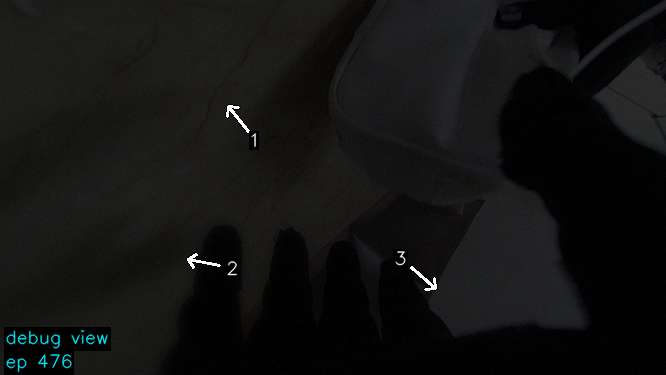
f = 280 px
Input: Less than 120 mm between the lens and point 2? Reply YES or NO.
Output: NO
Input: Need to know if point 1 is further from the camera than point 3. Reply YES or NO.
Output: NO
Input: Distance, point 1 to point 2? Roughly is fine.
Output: The estimated distance from point 2 to point 1 is 142 mm.
